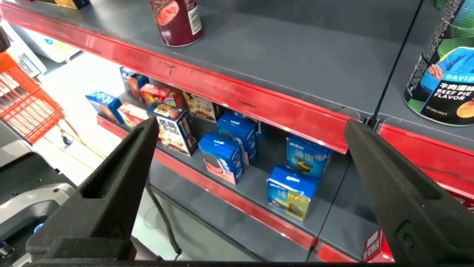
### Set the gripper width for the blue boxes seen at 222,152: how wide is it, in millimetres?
~134 millimetres

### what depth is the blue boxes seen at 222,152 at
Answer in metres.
~0.580 metres

